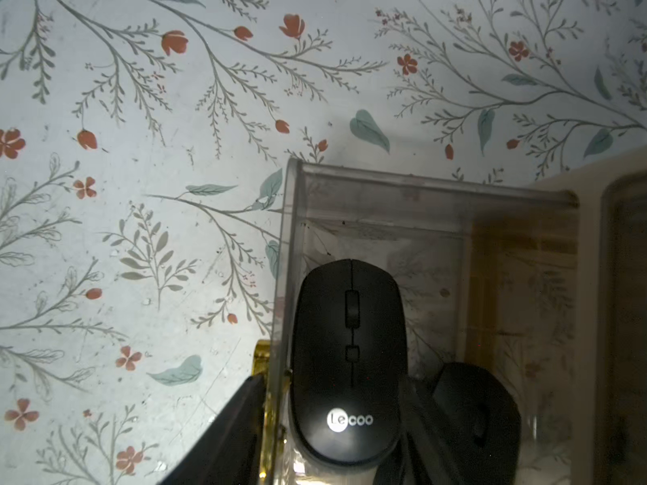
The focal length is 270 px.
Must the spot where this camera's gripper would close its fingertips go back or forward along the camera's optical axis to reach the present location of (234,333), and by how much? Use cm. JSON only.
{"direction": "forward", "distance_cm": 6.6}

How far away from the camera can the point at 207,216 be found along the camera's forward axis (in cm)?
16.5

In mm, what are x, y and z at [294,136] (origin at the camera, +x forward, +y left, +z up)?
(173, 18, 63)

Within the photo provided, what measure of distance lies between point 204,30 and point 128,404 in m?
0.209

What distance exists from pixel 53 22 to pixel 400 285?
0.827 feet

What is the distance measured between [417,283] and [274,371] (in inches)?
4.62

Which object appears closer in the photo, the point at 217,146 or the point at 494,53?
the point at 217,146

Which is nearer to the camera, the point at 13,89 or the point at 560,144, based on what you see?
the point at 13,89

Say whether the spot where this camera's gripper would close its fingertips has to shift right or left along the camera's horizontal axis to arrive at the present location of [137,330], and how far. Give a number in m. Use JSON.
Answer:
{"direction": "left", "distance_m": 0.108}

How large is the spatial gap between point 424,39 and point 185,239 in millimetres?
203

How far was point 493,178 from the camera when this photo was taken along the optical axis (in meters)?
0.186

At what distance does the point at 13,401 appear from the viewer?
14.9cm

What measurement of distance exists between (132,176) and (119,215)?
2.2 cm

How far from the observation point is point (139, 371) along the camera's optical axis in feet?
0.511

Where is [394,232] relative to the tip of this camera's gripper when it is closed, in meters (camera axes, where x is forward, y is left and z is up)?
(0.079, -0.041, 0.055)

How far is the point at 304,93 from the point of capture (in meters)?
0.175

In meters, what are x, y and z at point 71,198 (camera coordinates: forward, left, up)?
(0.158, 0.140, 0.023)

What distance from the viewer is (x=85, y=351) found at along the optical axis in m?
0.154

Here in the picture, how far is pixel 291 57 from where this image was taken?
0.176 meters

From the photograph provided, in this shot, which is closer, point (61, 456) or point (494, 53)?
point (61, 456)

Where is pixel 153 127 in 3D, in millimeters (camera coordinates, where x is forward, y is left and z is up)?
(165, 100, 63)

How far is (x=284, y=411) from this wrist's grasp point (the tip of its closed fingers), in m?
0.025

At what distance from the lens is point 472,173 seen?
18.4 centimetres

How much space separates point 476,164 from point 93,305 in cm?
24.9

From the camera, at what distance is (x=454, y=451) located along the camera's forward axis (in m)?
0.064
